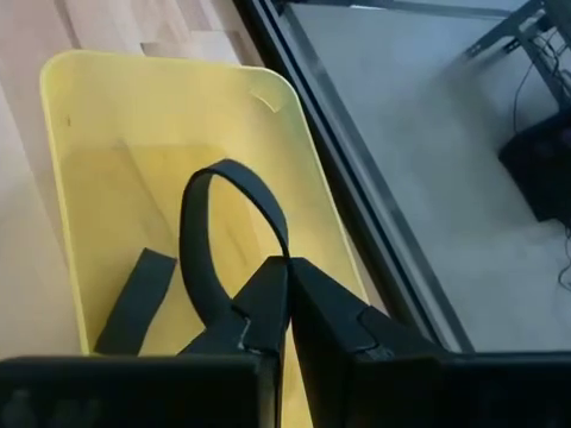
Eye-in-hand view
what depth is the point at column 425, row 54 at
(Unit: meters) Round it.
2.3
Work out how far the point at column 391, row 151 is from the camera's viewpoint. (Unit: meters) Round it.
1.8
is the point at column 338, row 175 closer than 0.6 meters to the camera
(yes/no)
Yes
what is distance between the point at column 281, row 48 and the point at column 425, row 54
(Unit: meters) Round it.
2.3
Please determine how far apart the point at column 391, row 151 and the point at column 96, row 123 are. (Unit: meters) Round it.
1.7
